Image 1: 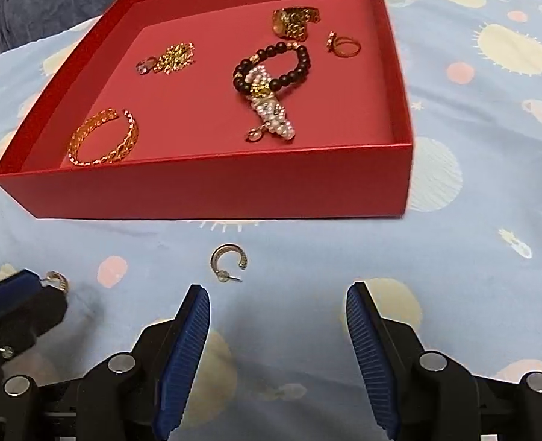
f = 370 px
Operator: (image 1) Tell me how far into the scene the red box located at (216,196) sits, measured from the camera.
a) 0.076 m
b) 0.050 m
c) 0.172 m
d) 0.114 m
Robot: c
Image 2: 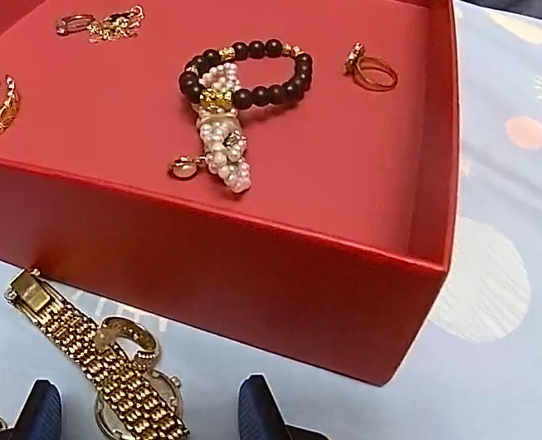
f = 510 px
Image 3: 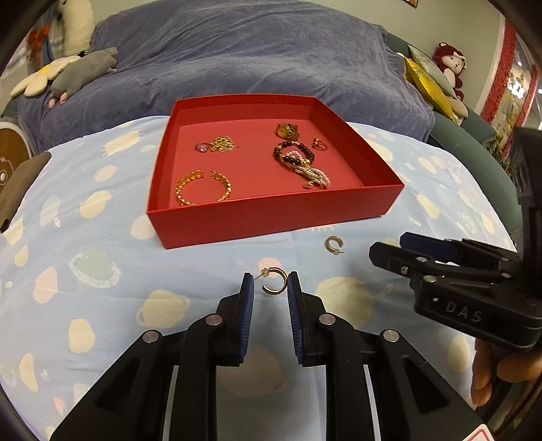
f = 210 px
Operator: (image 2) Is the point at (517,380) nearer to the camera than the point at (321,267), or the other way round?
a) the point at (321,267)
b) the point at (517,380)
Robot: a
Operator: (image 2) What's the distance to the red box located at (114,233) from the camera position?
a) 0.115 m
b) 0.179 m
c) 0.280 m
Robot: a
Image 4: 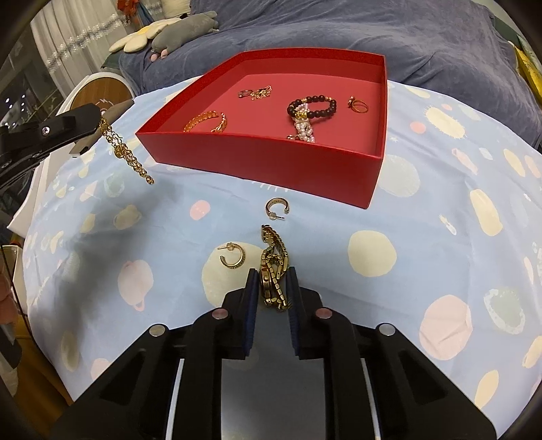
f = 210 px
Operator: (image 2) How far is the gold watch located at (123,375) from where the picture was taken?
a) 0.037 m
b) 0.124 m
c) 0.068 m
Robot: b
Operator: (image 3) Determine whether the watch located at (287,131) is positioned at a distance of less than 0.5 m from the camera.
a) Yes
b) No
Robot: a
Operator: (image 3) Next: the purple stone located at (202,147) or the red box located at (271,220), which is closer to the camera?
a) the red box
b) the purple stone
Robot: a
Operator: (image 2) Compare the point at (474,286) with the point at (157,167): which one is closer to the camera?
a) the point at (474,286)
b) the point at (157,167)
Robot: a
